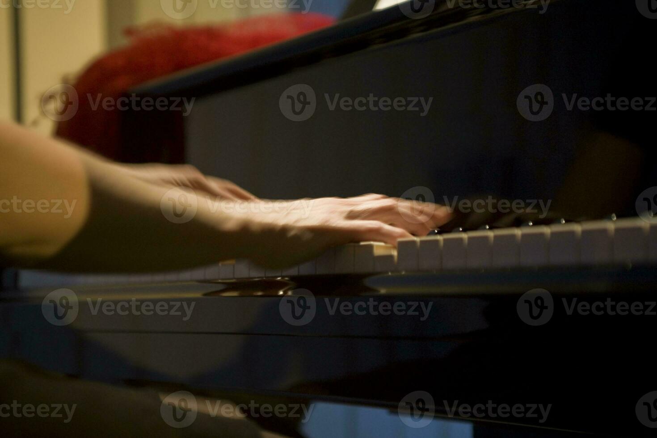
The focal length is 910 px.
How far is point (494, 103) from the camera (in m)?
0.645
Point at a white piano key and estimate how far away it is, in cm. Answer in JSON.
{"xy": [630, 240], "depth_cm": 49.5}
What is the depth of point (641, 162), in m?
0.583
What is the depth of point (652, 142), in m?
0.582
